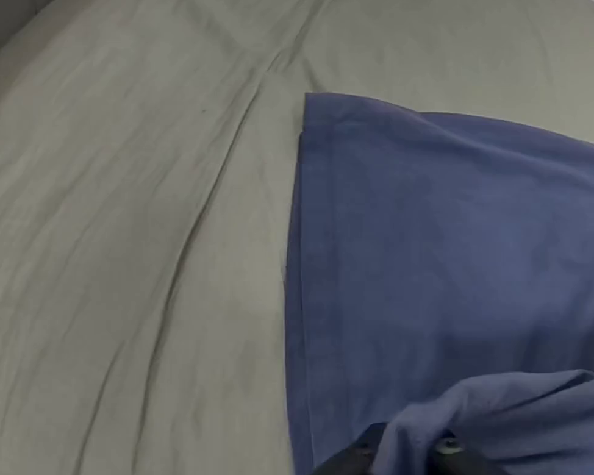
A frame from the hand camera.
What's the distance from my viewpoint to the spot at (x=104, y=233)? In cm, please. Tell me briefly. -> About 21.5 cm from the camera.
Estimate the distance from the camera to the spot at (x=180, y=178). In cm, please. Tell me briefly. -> The depth is 23.1 cm.
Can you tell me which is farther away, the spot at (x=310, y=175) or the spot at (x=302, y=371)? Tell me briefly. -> The spot at (x=310, y=175) is the more distant one.
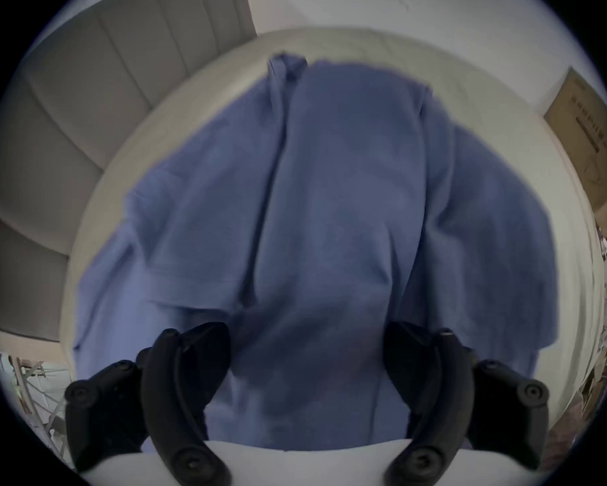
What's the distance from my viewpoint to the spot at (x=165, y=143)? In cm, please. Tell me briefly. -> About 17.6 cm from the camera.
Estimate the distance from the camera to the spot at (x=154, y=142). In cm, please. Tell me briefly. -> The depth is 18.4 cm.
